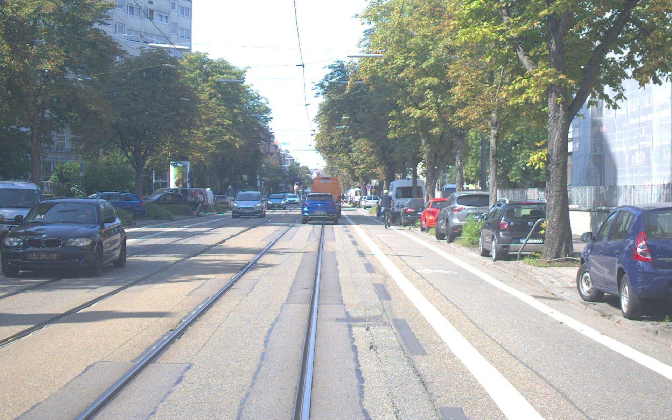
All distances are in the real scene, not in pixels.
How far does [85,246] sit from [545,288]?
8325 millimetres

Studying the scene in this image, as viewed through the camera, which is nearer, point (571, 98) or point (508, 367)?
point (508, 367)

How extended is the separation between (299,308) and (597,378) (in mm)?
6468

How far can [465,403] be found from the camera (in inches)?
352

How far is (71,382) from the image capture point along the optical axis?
975 cm

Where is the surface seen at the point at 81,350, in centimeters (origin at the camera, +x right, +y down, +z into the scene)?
(-248, 141, 1177)

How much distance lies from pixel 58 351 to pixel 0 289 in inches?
319

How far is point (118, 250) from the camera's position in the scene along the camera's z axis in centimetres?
2248

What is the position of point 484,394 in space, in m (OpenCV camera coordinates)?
(1.19, 1.48, 9.44)

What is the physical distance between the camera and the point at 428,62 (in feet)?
144

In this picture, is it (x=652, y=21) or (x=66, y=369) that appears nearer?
(x=66, y=369)

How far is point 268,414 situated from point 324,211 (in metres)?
48.7

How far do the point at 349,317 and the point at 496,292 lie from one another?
548 centimetres

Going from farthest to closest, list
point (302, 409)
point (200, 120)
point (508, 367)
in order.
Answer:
point (200, 120) → point (508, 367) → point (302, 409)

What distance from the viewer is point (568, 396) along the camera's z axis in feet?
31.5

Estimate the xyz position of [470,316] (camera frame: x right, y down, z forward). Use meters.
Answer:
(1.81, 1.46, 15.90)

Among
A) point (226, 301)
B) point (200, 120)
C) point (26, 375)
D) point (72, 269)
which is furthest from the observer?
point (200, 120)

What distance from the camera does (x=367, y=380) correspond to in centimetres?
1000

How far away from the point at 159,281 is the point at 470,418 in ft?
43.7

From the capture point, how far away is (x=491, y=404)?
882 centimetres

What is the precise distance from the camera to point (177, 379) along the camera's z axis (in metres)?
10.1

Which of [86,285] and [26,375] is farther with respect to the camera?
[86,285]

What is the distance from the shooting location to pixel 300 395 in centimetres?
931
